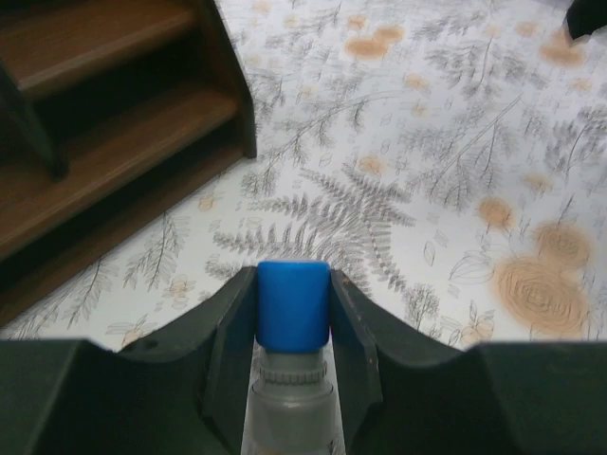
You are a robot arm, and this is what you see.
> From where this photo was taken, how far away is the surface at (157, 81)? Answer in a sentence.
Its depth is about 210 mm.
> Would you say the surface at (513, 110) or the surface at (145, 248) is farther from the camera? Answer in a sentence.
The surface at (513, 110) is the more distant one.
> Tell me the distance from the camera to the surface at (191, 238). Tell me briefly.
Estimated at 207 mm.
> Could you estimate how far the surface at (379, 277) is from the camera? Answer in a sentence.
It's about 194 mm away.
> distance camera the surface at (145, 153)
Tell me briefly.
184 mm or so.
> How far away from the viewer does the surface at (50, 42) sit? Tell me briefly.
Somewhere near 165 mm.
